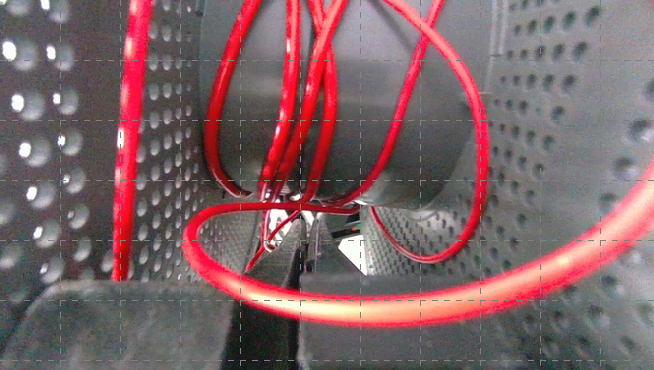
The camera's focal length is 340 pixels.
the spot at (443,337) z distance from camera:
30 mm
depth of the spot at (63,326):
31 mm
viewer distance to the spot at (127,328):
31 mm
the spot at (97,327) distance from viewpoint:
31 mm
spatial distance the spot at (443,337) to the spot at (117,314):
31 mm
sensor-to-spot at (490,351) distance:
29 mm
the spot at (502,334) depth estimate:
30 mm
